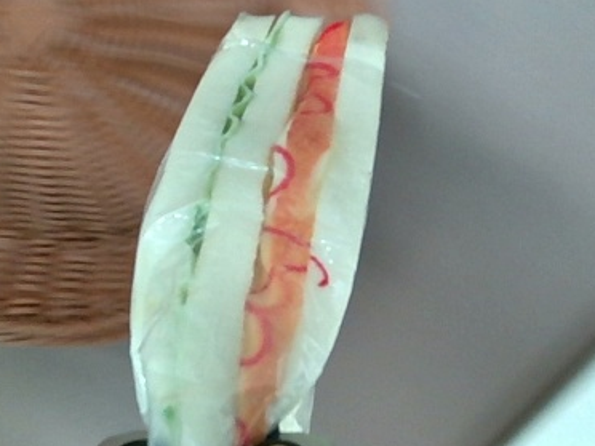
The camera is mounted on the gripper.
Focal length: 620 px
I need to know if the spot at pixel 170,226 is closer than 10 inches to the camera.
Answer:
yep
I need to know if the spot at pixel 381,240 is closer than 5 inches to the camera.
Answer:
nope
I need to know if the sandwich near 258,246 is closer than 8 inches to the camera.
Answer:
yep
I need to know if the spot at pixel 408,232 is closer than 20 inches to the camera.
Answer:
yep
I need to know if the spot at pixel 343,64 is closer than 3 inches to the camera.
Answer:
nope
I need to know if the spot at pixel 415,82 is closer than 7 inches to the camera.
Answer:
nope
